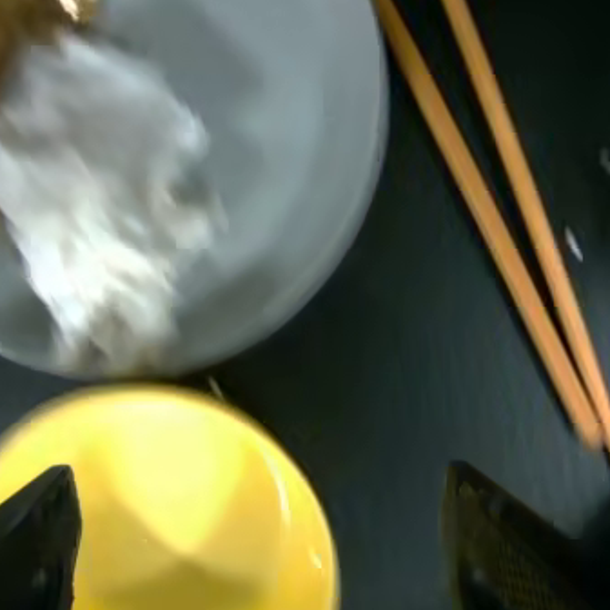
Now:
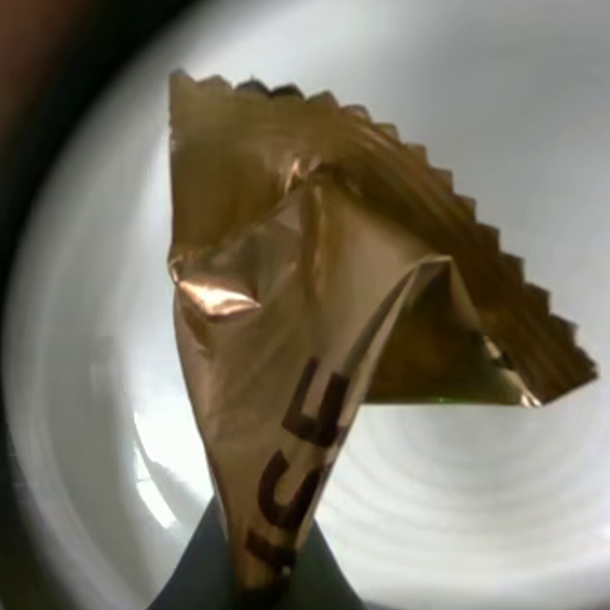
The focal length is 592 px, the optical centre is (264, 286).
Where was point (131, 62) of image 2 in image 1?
out of view
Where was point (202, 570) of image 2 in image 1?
on the gripper
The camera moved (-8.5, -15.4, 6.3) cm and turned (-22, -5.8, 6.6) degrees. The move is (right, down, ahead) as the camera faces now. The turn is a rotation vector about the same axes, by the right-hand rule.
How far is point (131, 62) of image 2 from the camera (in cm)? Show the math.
In image 1: out of view, so can't triangulate
Depth by eye ≈ 10.3 cm
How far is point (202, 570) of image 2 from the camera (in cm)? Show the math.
In image 1: it moves with the camera, so can't triangulate
Depth by eye ≈ 6.2 cm
